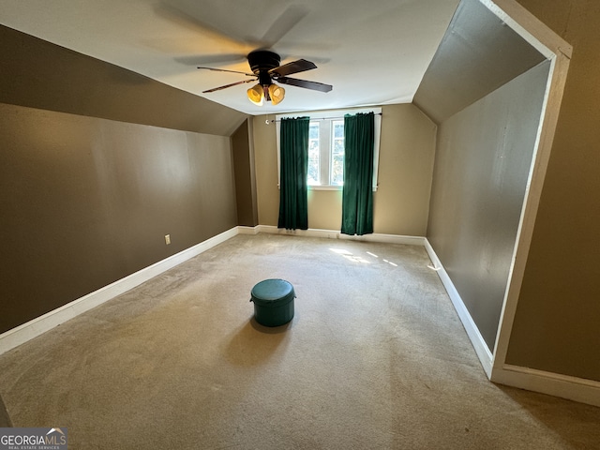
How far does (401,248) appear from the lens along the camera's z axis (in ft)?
13.3

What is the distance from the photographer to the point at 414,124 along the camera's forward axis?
3.79 m

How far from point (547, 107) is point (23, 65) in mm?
3202

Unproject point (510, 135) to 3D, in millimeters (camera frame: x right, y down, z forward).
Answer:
(1322, -562, 1551)

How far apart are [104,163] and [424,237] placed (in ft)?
14.7

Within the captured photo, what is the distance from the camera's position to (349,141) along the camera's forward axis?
4020 millimetres

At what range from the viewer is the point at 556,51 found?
1164mm

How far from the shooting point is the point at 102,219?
257cm

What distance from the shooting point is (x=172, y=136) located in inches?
132

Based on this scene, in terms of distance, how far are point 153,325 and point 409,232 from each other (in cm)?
382

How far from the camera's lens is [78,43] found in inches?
66.7

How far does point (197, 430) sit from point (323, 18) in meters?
2.46

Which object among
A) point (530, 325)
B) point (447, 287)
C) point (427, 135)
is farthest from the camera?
point (427, 135)

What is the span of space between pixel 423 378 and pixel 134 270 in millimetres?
3101

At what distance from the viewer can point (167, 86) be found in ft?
8.73

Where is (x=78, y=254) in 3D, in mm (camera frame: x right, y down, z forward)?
(-2121, 282, 2361)

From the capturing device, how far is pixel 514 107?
153 cm

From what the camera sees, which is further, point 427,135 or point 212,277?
point 427,135

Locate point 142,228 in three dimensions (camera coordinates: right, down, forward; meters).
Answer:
(-1.92, 0.04, 3.01)

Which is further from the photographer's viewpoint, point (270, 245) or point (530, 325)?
point (270, 245)

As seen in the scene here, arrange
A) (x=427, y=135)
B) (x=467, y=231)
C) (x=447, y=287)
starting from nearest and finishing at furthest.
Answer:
(x=467, y=231) < (x=447, y=287) < (x=427, y=135)

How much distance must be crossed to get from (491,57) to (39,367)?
12.0ft

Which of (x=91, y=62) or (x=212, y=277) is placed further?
(x=212, y=277)
